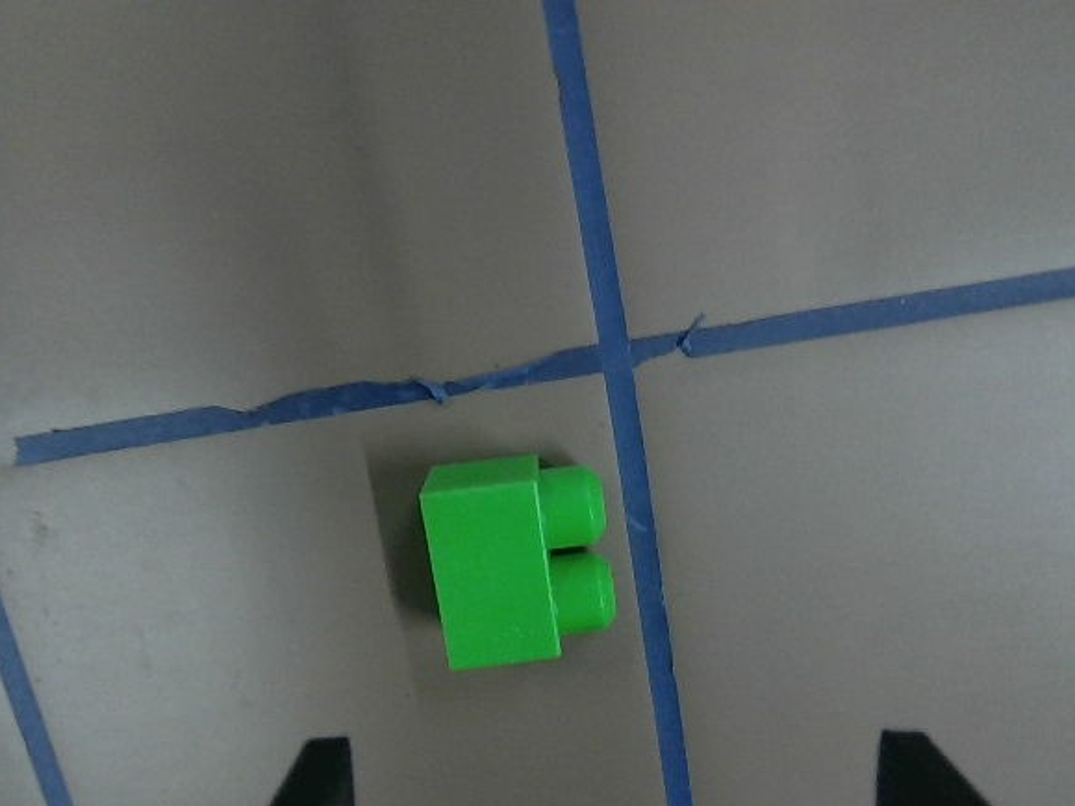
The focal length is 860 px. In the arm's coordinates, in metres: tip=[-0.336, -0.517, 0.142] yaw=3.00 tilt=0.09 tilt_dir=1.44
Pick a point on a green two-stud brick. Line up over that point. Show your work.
Green two-stud brick: pixel (501, 564)
Where the gripper would land: (583, 548)
Offset right in the picture ≈ -0.026 m
Offset up in the picture ≈ -0.003 m
Picture right, in the arm's axes = (cos(yaw), sin(yaw)) = (cos(3.00), sin(3.00)) = (-0.990, 0.141)
Picture up, in the arm's axes = (-sin(yaw), cos(yaw)) = (-0.141, -0.990)
Move = offset right × picture right + offset up × picture up = -0.026 × (-0.990, 0.141) + (-0.003) × (-0.141, -0.990) = (0.026, -0.001) m
Target = tip + move = (-0.336, -0.517) + (0.026, -0.001) = (-0.310, -0.518) m
Distance to move = √(0.026² + (-0.001)²) = 0.026 m
Lined up before the move (within 0.02 m)? 0.026 ≥ 0.02, so no
